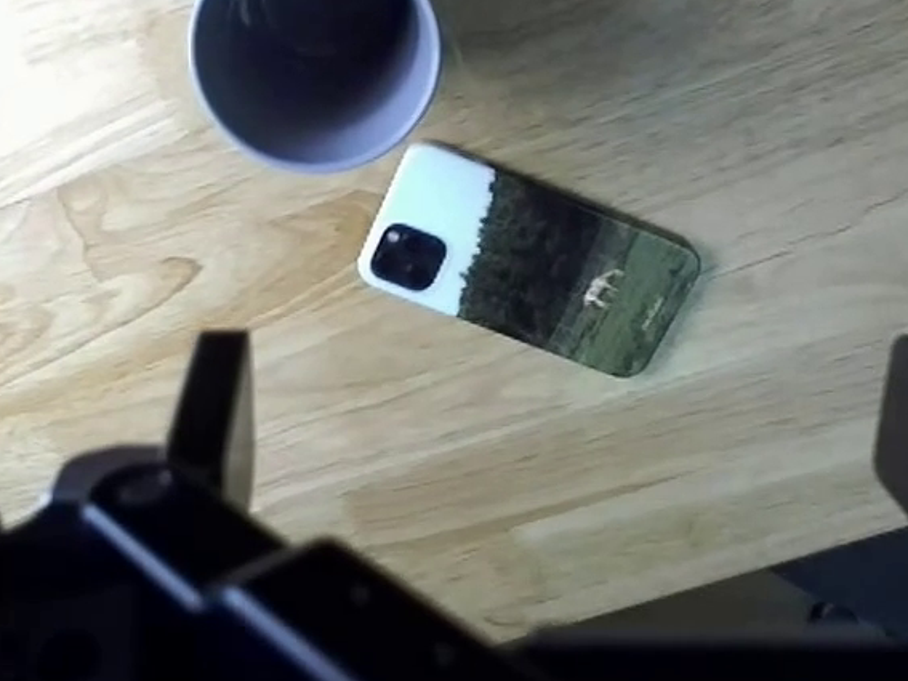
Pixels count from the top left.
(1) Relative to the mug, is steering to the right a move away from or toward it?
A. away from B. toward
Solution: A
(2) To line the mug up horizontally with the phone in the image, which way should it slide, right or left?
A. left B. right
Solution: B
